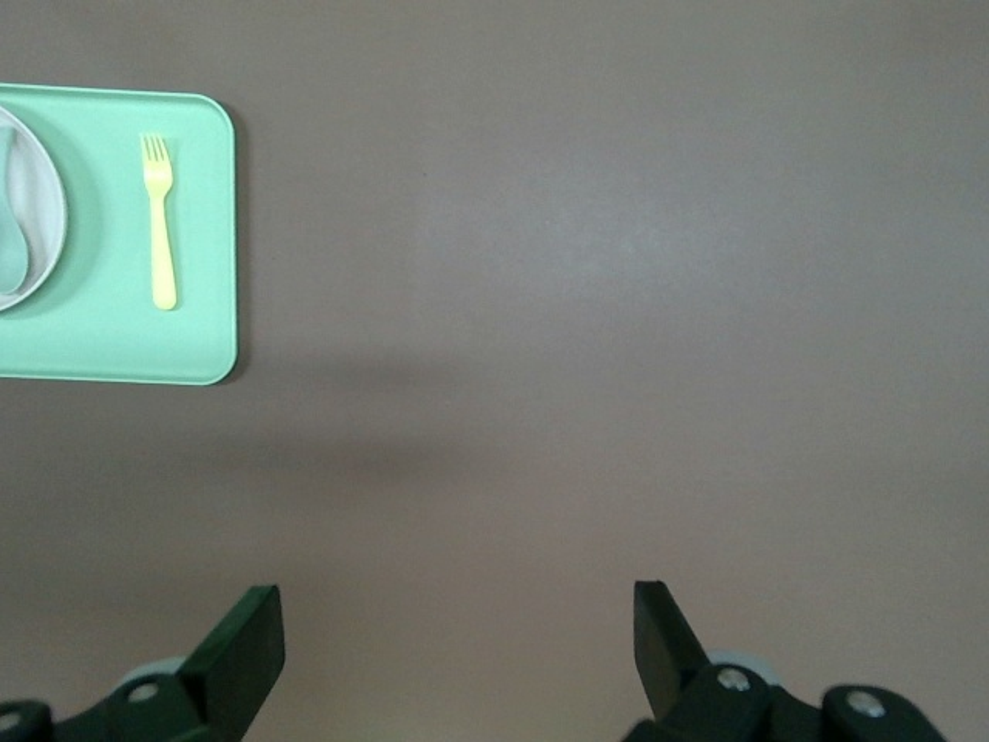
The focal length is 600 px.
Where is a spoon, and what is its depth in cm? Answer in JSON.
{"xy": [11, 238], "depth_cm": 55.4}
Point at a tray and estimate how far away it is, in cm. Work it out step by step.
Location: (90, 325)
Edge pixels: (118, 90), (118, 381)
Span in the image = 381 - 90 = 291 px
Real span ≈ 26.8 cm
Distance from the camera = focal length × real span / span in the image = 600 × 26.8 / 291 = 55.3 cm
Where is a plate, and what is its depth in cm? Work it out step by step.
Location: (36, 192)
Edge pixels: (11, 208), (65, 208)
Span in the image = 65 - 11 = 54 px
Real span ≈ 5.1 cm
Distance from the camera = focal length × real span / span in the image = 600 × 5.1 / 54 = 56.7 cm
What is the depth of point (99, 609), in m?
0.608
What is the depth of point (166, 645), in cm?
61.4
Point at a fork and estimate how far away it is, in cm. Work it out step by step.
Location: (156, 161)
Edge pixels: (155, 135), (167, 310)
Span in the image = √((167 - 155)² + (310 - 135)²) = 175 px
Real span ≈ 15.9 cm
Distance from the camera = focal length × real span / span in the image = 600 × 15.9 / 175 = 54.5 cm
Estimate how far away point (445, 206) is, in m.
0.557
